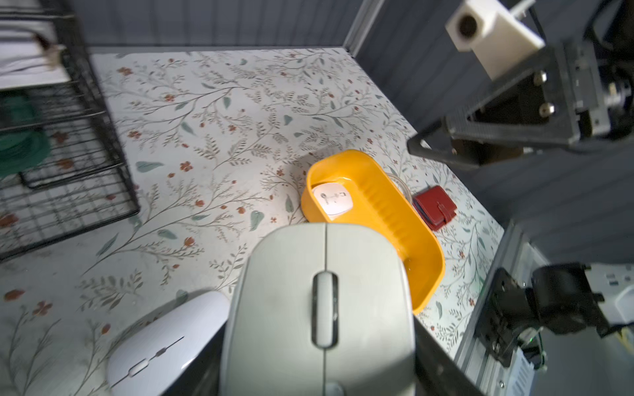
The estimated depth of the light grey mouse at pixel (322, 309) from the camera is 6.3 centimeters.
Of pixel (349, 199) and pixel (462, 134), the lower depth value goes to pixel (462, 134).
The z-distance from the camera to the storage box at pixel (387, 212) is 41.8 centimeters.
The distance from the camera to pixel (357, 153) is 40.0 centimeters.
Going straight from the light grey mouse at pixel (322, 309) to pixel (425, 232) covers 36.6 centimeters.
